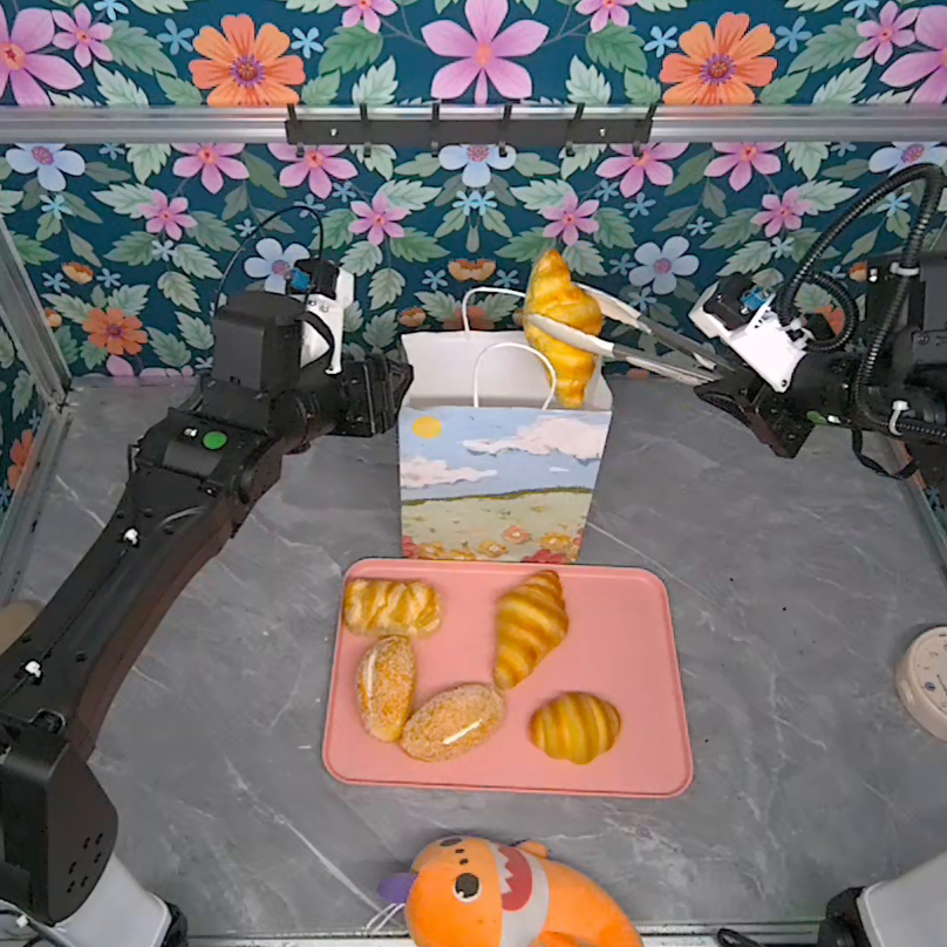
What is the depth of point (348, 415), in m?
0.72
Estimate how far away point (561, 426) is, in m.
0.85
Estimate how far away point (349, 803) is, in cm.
86.9
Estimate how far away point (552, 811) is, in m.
0.86
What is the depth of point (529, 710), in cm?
92.2
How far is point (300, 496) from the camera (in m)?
1.11
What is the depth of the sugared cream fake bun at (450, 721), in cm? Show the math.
Actual span: about 10.8 cm
Edges: (413, 759), (488, 683)
Span in the image = sqrt((488 - 413)^2 + (759 - 683)^2) = 107 px
Focal length: about 860 px
Distance from the camera = focal length * actual span / span in the image = 860 * 10.8 / 107 = 86.8 cm
